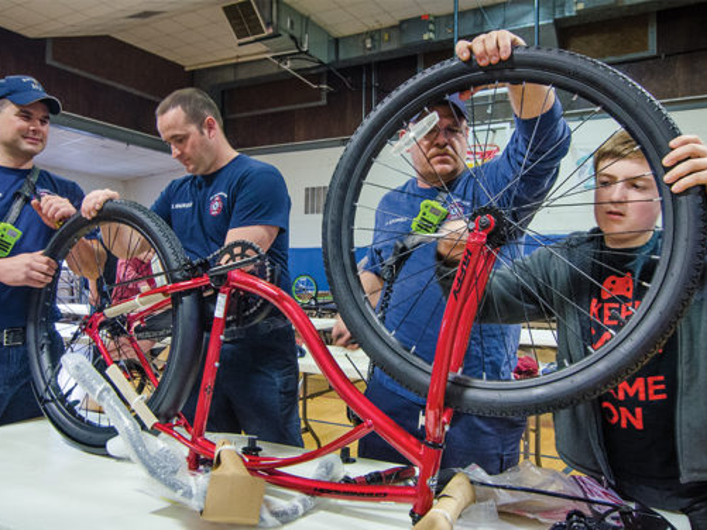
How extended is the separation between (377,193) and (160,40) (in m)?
4.43

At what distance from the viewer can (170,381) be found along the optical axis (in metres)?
1.14

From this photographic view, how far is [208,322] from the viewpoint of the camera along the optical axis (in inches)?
46.8

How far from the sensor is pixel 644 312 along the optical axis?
802 mm

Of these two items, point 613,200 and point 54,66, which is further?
point 54,66

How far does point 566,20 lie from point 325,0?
3.06m

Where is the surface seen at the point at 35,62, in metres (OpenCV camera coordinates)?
(-4.68, -2.98, 7.61)

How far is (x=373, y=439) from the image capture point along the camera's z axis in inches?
61.9

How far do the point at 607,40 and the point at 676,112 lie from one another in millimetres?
1272

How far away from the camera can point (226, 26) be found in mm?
7866

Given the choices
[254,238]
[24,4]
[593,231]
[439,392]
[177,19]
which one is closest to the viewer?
[439,392]

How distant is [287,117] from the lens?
31.1ft

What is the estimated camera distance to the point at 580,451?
1.08 meters

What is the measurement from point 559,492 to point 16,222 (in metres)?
1.75

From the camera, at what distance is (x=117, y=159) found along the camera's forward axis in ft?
33.1

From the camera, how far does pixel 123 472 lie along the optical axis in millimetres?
1153

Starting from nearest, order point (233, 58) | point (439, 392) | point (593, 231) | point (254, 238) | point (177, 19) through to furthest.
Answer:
1. point (439, 392)
2. point (593, 231)
3. point (254, 238)
4. point (177, 19)
5. point (233, 58)

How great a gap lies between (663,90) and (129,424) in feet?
25.7

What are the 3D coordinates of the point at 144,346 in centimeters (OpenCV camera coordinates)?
(-66, 26, 165)

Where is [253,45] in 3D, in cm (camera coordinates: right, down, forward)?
(-161, -352, 844)

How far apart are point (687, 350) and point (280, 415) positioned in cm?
102

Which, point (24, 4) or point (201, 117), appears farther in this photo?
point (24, 4)

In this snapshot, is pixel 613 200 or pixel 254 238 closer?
pixel 613 200
